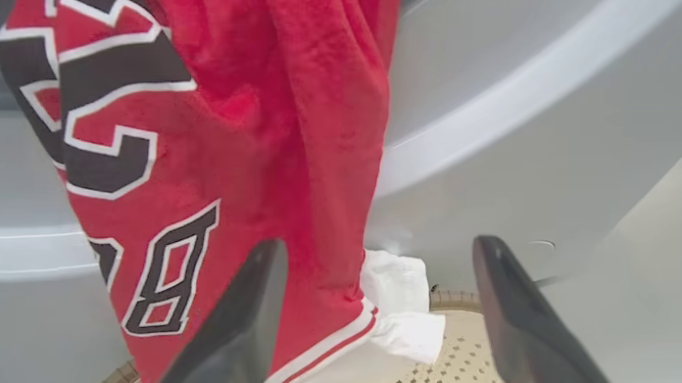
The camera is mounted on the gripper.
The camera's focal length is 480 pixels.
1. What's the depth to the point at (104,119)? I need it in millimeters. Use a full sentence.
The z-distance from the camera to the point at (104,119) is 137 millimetres.
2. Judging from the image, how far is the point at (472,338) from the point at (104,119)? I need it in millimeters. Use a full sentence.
The estimated distance from the point at (104,119) to the point at (472,338) is 229 millimetres.
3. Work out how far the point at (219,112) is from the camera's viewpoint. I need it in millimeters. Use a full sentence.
The distance between the camera and the point at (219,112) comes out to 142 millimetres.
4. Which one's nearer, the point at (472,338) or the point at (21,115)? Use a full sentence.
Between the point at (472,338) and the point at (21,115), the one that comes first in depth is the point at (21,115).
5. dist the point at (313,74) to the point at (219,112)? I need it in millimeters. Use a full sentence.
The Euclidean distance from the point at (313,74) to the point at (219,112) measures 32 millimetres.
